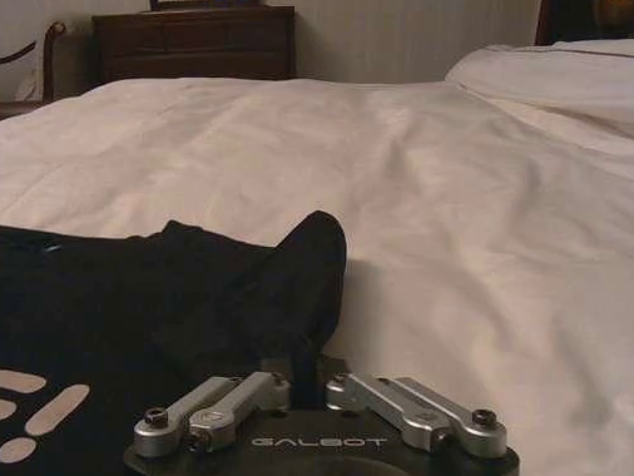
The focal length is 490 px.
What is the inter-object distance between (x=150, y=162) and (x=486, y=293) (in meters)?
0.397

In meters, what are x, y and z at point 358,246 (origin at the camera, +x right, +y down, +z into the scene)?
(0.033, 0.007, 0.395)

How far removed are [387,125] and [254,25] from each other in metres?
2.204

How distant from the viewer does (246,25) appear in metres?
2.633

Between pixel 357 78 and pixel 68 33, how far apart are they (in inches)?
66.79

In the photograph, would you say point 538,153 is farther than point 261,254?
Yes

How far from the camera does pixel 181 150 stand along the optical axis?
0.604 metres

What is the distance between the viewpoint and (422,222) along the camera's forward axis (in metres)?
0.431

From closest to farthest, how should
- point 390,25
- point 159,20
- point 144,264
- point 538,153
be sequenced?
point 144,264
point 538,153
point 159,20
point 390,25

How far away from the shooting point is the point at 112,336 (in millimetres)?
260

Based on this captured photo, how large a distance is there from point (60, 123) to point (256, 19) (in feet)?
6.652

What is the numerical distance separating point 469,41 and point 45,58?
7.988ft

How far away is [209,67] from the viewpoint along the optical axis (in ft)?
8.834

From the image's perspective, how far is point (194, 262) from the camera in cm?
34.0

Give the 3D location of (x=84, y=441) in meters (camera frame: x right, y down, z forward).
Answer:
(-0.097, 0.085, 0.195)

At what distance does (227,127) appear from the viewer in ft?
2.456

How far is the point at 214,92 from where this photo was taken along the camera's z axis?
1126 millimetres

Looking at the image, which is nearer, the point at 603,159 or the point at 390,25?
the point at 603,159

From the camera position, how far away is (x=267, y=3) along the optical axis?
3.003 m

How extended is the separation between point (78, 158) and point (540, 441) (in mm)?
557

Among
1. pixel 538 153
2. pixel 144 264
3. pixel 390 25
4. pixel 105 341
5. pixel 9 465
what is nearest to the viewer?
pixel 9 465

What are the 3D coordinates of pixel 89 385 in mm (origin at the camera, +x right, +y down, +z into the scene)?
(-110, 71, 227)
